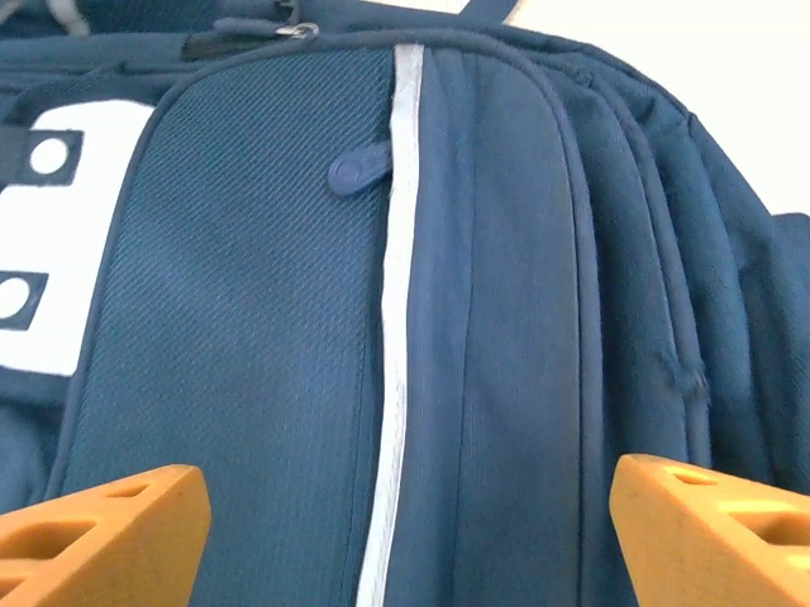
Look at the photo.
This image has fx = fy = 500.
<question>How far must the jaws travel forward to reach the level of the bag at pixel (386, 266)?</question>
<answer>59 millimeters</answer>
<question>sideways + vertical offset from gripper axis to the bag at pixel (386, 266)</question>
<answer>Left by 5 millimeters; up by 20 millimeters</answer>
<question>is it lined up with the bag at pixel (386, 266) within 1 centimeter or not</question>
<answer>No</answer>
